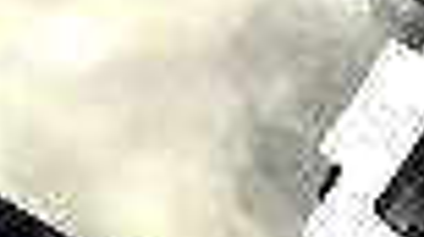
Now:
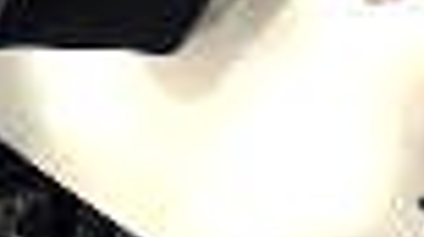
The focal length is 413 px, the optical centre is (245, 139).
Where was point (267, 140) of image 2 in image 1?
out of view
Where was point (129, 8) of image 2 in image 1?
out of view
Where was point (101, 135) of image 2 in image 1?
out of view
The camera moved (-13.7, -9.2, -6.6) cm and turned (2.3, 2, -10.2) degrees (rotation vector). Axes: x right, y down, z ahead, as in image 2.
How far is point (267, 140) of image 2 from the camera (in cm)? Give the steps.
Same point in image 1: out of view, so can't triangulate
Depth ≈ 25.4 cm
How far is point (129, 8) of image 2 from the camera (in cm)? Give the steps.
Same point in image 1: out of view, so can't triangulate
Depth ≈ 20.5 cm
